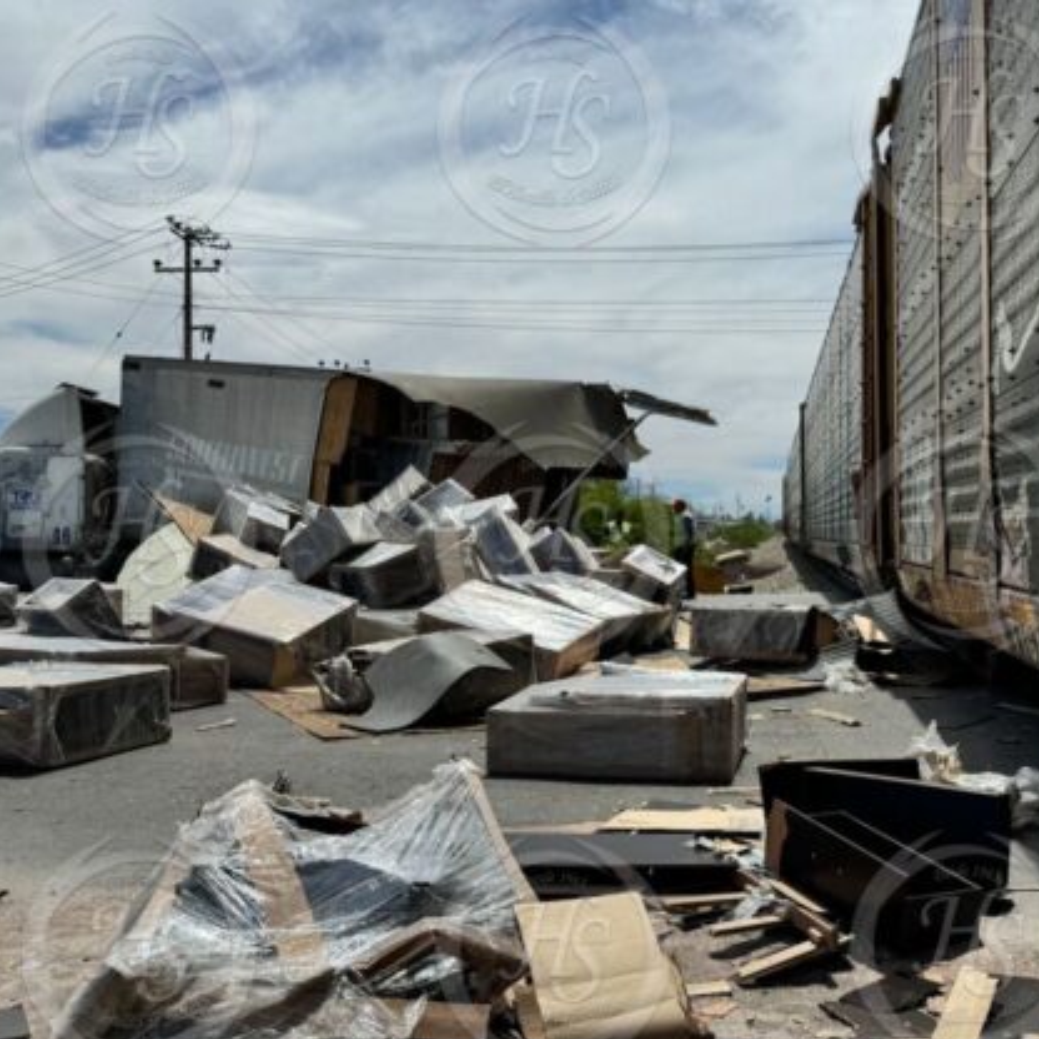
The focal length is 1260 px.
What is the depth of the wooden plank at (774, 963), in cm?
339.1
